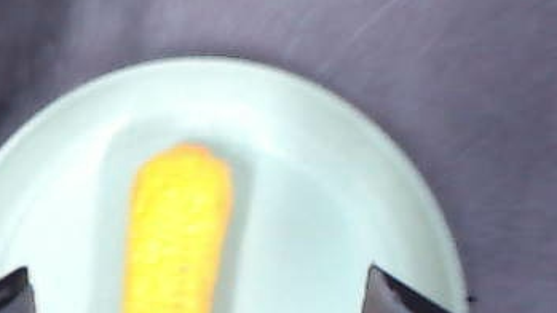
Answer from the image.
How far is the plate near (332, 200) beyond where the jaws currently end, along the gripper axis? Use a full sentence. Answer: In the pointing direction, the distance still to close between the jaws and the plate near (332, 200) is 15.3 cm.
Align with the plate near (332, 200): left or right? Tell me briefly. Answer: The plate near (332, 200) is positioned to the gripper's right.
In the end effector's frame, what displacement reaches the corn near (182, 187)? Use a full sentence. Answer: The gripper should go 0.6 cm left, 3.8 cm down and 12.7 cm forward.
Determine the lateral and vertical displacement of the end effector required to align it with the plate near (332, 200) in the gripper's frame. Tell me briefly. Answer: It's 5.5 cm right and 5.6 cm down.
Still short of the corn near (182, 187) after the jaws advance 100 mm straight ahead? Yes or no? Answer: yes
